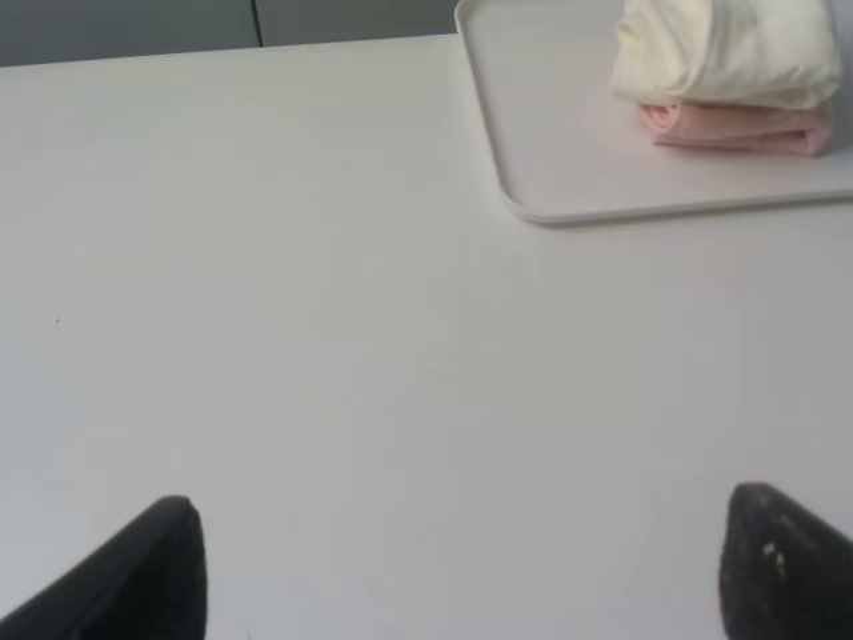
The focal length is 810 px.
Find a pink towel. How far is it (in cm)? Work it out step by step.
Location: (733, 124)
Edges: (649, 128), (832, 130)
Span in pixels = sqrt((832 - 649)**2 + (130 - 128)**2) = 183 px
True span ~ 12.3 cm
Depth = focal length * true span / span in pixels = 810 * 12.3 / 183 = 54.4 cm
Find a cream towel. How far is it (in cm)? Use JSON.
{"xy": [720, 46], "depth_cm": 51.5}
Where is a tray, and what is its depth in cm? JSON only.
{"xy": [560, 175], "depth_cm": 55.1}
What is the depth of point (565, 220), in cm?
52.1
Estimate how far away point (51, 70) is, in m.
0.612
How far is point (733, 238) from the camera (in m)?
0.522
